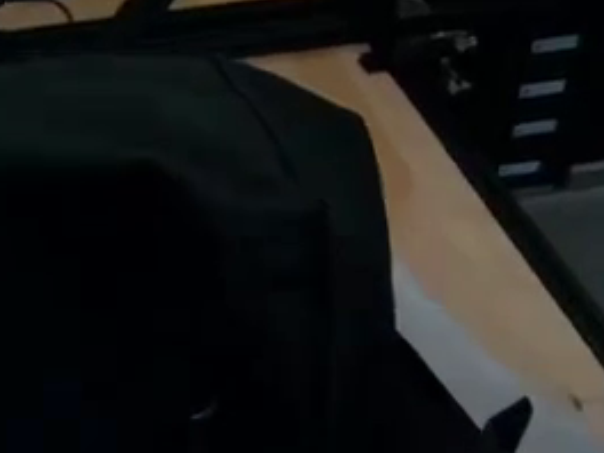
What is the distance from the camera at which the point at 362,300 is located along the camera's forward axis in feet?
0.30

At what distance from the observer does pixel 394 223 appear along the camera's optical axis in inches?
18.74

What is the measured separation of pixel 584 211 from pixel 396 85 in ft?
4.71

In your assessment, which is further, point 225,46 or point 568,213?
point 568,213

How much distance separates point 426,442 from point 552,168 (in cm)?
76.3

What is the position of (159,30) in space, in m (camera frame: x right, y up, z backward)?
(-0.127, 0.173, -0.652)

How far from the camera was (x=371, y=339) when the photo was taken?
0.09 metres

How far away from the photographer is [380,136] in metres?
0.55

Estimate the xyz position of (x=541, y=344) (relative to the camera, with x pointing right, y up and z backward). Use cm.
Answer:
(12.5, -6.2, -40.2)

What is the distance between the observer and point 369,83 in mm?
614

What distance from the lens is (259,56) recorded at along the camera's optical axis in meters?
0.65

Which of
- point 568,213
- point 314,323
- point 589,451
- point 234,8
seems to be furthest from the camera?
point 568,213

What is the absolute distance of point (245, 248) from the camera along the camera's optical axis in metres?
0.09

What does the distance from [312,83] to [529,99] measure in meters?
0.24

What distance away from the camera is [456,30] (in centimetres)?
68.2

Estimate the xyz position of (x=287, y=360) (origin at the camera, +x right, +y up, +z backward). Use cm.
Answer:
(-0.2, -1.6, -8.9)

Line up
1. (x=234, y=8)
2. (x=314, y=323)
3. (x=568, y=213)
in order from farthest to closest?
(x=568, y=213) > (x=234, y=8) > (x=314, y=323)

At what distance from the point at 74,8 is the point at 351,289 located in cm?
69.4

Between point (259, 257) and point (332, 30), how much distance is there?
0.60 m

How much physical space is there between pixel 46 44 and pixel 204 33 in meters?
0.14

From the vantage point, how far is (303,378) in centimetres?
8.9

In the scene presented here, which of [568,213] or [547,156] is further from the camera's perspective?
[568,213]

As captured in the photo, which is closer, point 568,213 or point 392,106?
point 392,106
